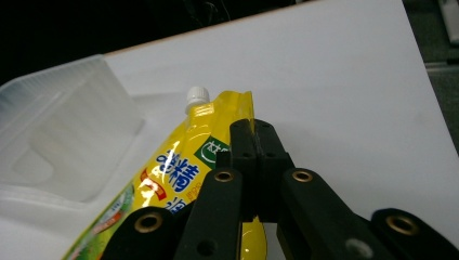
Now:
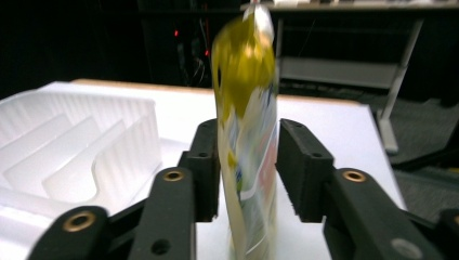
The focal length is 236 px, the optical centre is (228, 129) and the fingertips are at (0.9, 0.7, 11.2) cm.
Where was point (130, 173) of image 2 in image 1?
[96, 140]
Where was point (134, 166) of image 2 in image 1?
[99, 131]
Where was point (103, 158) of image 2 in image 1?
[45, 132]
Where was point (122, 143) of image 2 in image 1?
[68, 112]
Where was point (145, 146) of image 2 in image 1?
[109, 109]
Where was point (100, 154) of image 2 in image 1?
[37, 129]
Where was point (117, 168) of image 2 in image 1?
[72, 138]
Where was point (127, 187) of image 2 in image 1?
[98, 155]
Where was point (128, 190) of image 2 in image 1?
[101, 157]
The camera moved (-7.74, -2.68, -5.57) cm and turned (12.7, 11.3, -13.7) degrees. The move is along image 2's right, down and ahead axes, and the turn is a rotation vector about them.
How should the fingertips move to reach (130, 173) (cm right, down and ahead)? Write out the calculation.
In image 1: (96, 140)
Lens distortion: small
Corrected for the turn = (96, 140) rotated by (-12.7, -11.3, 13.7) degrees = (17, 155)
Shift in x = 17 - 130 = -113 px
Pixels from centre = 17 - 228 = -211 px
Depth = (focal length × move right - pixels from centre × move ahead) / shift = (236 × (-7.74) - (-211) × (-5.57)) / (-113) = (-1826.64 - 1175.27) / (-113) = -3001.91 / (-113) = 26.6 cm
Right of the camera ≈ -11.2 cm
Down from the camera ≈ 5.0 cm
From the fingertips = (right, down, depth) - fingertips = (-11.2, 5.0, 26.6) - (0.9, 0.7, 11.2) = (-12.1, 4.3, 15.4) cm
If I closed now, would that point be between the fingertips? no
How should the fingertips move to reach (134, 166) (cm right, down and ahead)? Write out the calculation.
In image 1: (99, 131)
Lens distortion: small
Corrected for the turn = (99, 131) rotated by (-12.7, -11.3, 13.7) degrees = (25, 146)
Shift in x = 25 - 134 = -109 px
Pixels from centre = 25 - 228 = -203 px
Depth = (focal length × move right - pixels from centre × move ahead) / shift = (236 × (-7.74) - (-203) × (-5.57)) / (-109) = (-1826.64 - 1130.71) / (-109) = -2957.35 / (-109) = 27.1 cm
Right of the camera = (x - centre x) × depth / focal length = (134 - 228) × 27.1 / 236 = -10.8 cm
Down from the camera = (y - centre y) × depth / focal length = (166 - 129) × 27.1 / 236 = 4.2 cm
From the fingertips = (right, down, depth) - fingertips = (-10.8, 4.2, 27.1) - (0.9, 0.7, 11.2) = (-11.7, 3.5, 15.9) cm
If I closed now, would that point be between the fingertips? no
